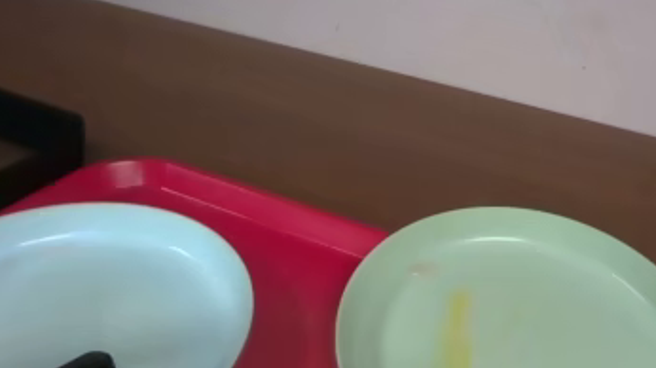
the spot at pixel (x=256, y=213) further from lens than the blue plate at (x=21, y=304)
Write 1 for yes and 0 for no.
1
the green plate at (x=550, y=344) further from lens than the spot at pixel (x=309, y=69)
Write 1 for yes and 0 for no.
0
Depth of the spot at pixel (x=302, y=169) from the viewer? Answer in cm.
47 cm
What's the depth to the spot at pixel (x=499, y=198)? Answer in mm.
443 mm
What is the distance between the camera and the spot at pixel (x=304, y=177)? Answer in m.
0.46 m
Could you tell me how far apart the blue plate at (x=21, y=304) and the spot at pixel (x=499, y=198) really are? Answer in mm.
303 mm
